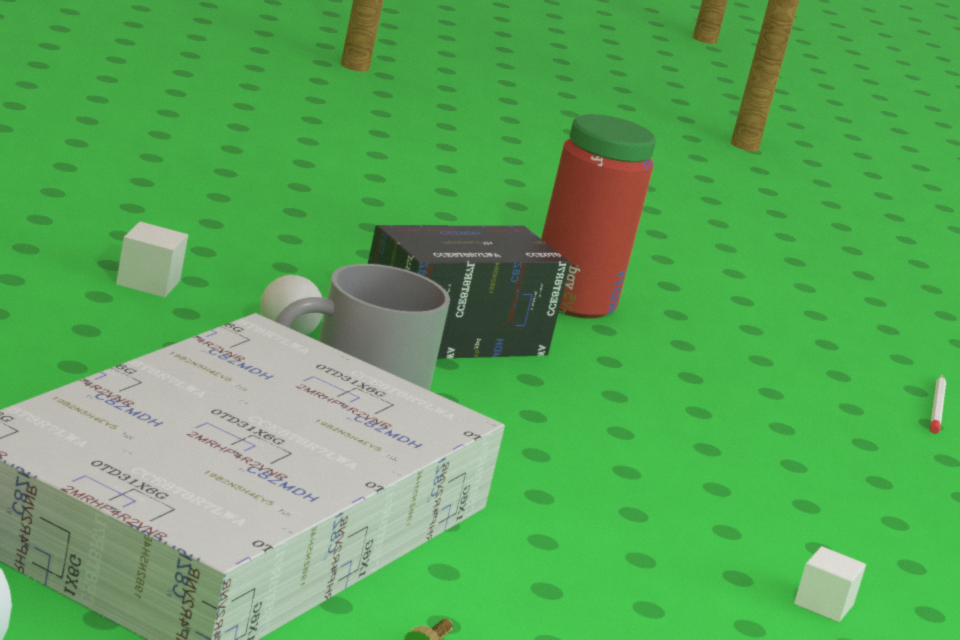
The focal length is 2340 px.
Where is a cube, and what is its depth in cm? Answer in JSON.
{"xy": [152, 259], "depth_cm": 159.4}
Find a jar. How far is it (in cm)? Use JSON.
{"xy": [598, 209], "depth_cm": 169.5}
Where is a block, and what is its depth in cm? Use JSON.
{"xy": [829, 584], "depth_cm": 136.7}
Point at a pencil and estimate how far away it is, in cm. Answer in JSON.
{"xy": [938, 405], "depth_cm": 170.7}
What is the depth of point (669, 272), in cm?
186.7
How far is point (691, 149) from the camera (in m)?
2.195
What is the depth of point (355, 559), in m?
1.278
